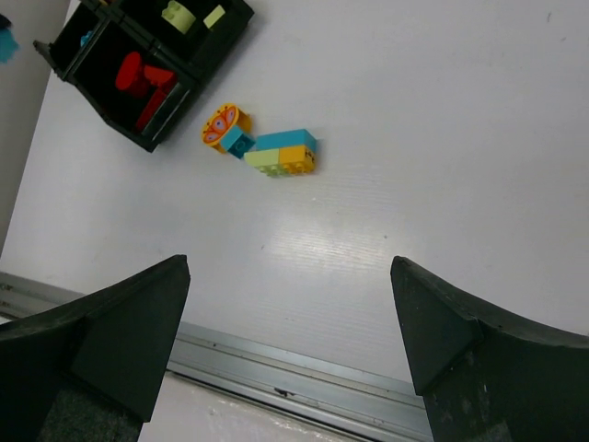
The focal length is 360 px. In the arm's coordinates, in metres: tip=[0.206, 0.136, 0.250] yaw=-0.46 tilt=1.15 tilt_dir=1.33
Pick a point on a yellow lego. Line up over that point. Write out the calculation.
Yellow lego: at (295, 158)
Going straight down, the gripper lands at: (402, 286)
Offset right in the image ≈ -0.101 m
Offset up in the image ≈ 0.139 m
Image right, in the arm's axes = (cos(yaw), sin(yaw)) = (cos(-0.46), sin(-0.46)) = (0.896, -0.444)
Image up, in the arm's axes = (-sin(yaw), cos(yaw)) = (0.444, 0.896)
Move = offset right · image right + offset up · image up = -0.101 · (0.896, -0.444) + 0.139 · (0.444, 0.896) = (-0.029, 0.169) m
Target = tip + move = (0.206, 0.136) + (-0.029, 0.169) = (0.177, 0.305) m
Distance to move = √((-0.029)² + 0.169²) = 0.171 m
Lined up before the move (within 0.02 m)? 0.171 ≥ 0.02, so no
